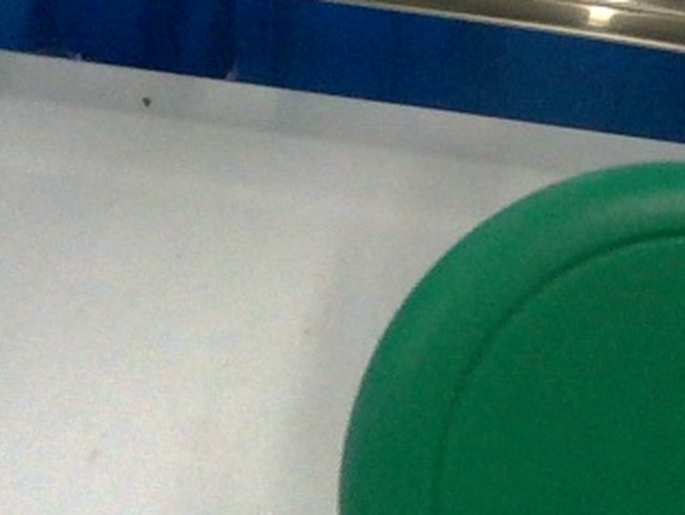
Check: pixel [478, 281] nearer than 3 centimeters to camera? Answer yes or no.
No.
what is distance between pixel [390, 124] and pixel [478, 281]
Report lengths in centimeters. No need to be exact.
39 centimeters.
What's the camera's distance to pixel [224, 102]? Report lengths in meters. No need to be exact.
0.47 meters.
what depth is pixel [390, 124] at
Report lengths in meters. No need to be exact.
0.45 meters.
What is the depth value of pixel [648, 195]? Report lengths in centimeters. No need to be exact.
6 centimeters.
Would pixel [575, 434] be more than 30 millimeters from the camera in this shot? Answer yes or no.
Yes.
